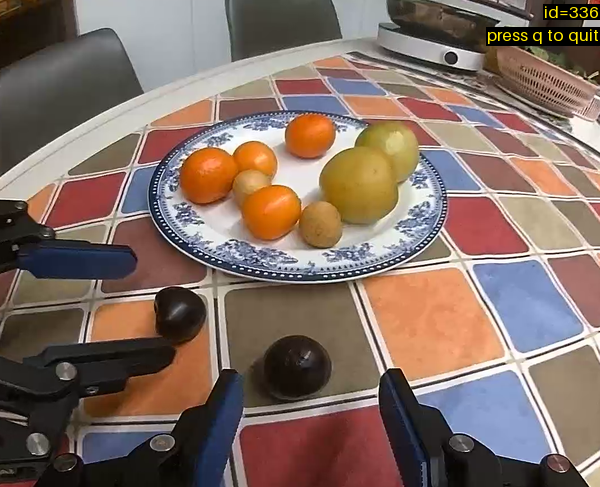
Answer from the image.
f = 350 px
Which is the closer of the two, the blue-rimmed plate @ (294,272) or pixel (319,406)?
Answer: pixel (319,406)
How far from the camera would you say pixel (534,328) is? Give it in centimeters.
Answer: 16.7
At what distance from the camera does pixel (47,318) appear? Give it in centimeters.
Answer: 16.3
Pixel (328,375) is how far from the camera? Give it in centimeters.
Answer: 13.3
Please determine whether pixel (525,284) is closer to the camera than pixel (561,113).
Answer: Yes
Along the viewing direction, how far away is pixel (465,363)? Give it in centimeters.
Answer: 15.2
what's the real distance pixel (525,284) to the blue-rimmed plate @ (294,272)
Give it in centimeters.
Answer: 15.3
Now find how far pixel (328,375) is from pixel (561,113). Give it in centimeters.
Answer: 68.8
